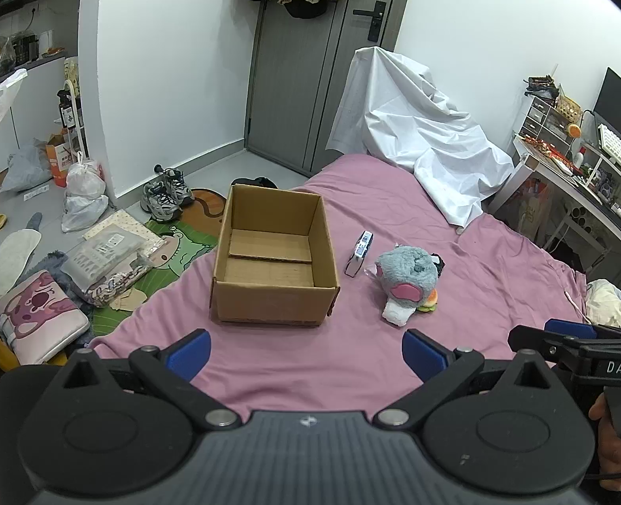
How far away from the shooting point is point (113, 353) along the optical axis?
300 mm

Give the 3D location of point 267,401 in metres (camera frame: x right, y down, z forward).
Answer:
(-0.050, 0.175, 0.311)

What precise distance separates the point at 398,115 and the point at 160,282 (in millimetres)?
964

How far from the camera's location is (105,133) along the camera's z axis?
2.941 feet

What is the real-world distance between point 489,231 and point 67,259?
1.424 metres

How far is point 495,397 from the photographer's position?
0.189 ft

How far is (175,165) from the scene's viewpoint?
132.7cm

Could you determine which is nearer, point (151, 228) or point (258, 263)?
point (258, 263)

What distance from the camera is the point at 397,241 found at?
0.561m

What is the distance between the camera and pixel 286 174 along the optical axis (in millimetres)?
1573

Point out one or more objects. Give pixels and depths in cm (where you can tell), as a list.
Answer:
- pink case (37, 309)
- pink bedspread (389, 218): 62.2 cm
- white sheet (413, 128): 87.6 cm
- empty cardboard box (273, 260): 47.2 cm
- grey plush toy (408, 276): 38.8 cm
- blue-and-white carton (359, 252): 46.4 cm

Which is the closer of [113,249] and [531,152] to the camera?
[531,152]

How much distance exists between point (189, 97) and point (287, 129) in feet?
1.856

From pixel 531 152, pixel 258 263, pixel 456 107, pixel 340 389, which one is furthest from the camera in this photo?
pixel 456 107

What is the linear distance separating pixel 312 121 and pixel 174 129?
689 millimetres

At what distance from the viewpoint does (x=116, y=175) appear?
1.052 m

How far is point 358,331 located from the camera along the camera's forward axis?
411 millimetres

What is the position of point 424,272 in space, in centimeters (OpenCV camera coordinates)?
(16.3, 2.8, 39.9)
